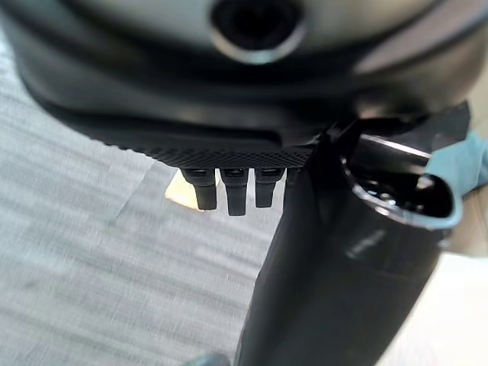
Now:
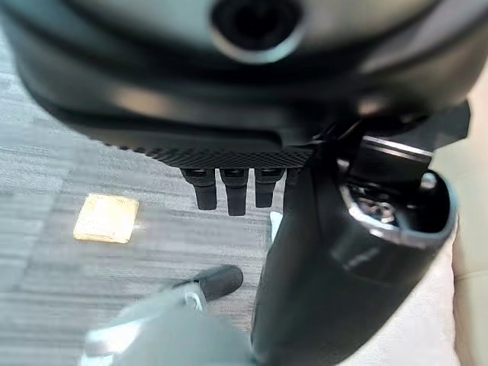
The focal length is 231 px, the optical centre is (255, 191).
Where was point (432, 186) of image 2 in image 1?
on the gripper
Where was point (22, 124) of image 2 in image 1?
hidden
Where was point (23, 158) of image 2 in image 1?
hidden
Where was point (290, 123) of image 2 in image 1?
on the gripper
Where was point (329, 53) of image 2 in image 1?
on the gripper
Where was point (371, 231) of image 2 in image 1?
moved
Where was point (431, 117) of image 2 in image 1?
on the gripper
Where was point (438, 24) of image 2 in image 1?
on the gripper
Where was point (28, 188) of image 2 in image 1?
hidden
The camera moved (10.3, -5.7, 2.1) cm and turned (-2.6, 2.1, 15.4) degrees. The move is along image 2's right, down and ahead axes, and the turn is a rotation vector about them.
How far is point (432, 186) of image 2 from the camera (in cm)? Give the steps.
Same point in image 1: it moves with the camera, so can't triangulate
Estimated depth ≈ 6.2 cm
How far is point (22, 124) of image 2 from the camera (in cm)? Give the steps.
Same point in image 1: hidden, so can't triangulate
Estimated depth ≈ 62.8 cm
